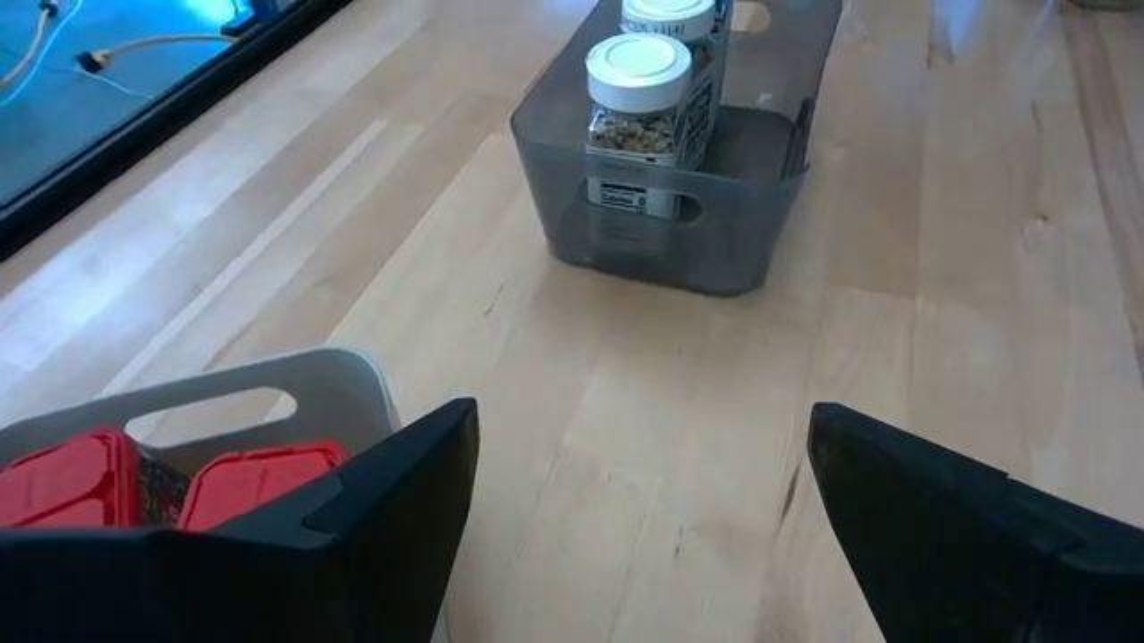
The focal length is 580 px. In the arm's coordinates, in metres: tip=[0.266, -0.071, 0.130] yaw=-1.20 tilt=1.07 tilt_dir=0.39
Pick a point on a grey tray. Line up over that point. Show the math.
Grey tray: at (680, 242)
Spot straight below the gripper: (617, 623)
Offset right in the picture ≈ 0.036 m
Offset up in the picture ≈ 0.157 m
Picture right, in the arm's axes = (cos(yaw), sin(yaw)) = (cos(-1.20), sin(-1.20)) = (0.362, -0.932)
Picture up, in the arm's axes = (-sin(yaw), cos(yaw)) = (0.932, 0.362)
Move = offset right × picture right + offset up × picture up = 0.036 × (0.362, -0.932) + 0.157 × (0.932, 0.362) = (0.159, 0.023) m
Target = tip + move = (0.266, -0.071) + (0.159, 0.023) = (0.425, -0.048) m
Length of the move = √(0.159² + 0.023²) = 0.161 m
Lined up to begin with (within 0.02 m)? 0.161 ≥ 0.02, so no
